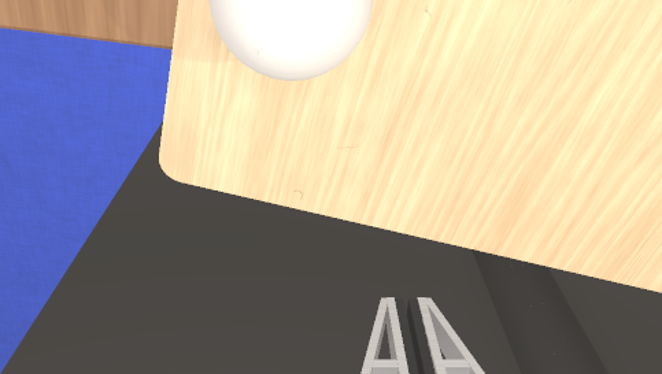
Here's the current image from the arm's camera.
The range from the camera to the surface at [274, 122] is 28.0 centimeters.
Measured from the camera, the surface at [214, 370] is 42.3 centimeters away.
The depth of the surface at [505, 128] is 28.4 centimeters.
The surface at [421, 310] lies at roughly 12.3 centimeters from the camera.
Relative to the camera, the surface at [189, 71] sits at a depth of 26.6 centimeters.
